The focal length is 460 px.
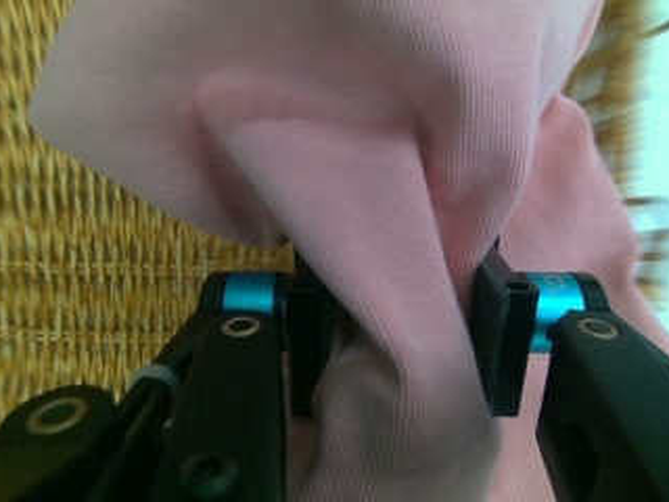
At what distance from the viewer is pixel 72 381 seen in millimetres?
202

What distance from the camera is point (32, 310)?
198 millimetres

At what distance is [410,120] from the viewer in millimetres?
83

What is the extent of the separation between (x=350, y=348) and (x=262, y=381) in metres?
0.027

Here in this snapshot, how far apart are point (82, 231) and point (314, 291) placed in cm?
14.7

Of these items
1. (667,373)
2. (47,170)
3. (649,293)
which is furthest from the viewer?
(649,293)

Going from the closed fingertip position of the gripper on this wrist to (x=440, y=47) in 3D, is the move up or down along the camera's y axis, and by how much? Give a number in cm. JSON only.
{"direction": "up", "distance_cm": 4.1}

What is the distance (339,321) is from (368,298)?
0.011 metres

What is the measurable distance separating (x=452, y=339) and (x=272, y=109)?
5.4 cm

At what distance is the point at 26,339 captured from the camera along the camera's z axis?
20.0 cm

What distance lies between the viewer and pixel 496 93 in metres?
0.079

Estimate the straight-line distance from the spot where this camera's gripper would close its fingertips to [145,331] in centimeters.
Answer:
13.3

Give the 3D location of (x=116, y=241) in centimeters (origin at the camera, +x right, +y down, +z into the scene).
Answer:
(-9.1, -0.4, 19.3)

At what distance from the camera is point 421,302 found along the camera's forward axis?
0.084 meters

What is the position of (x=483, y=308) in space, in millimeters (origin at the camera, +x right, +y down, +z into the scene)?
(30, 12, 90)

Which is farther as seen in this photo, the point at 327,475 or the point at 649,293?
the point at 649,293

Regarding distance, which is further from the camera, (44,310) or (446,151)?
(44,310)

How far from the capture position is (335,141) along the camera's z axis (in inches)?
3.28

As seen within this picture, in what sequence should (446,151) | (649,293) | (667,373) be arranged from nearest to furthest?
(667,373)
(446,151)
(649,293)

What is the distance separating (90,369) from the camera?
0.663 feet

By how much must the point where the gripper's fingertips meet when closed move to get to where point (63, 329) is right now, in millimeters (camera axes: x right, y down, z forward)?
(-131, 26, 86)

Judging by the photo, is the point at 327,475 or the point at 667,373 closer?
the point at 667,373

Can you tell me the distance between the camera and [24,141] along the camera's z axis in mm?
183

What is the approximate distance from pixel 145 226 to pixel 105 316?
0.144ft

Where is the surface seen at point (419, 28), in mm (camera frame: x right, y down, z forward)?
(14, -36, 72)

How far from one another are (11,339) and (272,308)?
0.173 m

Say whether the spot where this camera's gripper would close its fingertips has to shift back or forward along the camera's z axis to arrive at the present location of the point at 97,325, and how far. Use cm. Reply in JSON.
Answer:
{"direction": "forward", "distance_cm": 8.6}
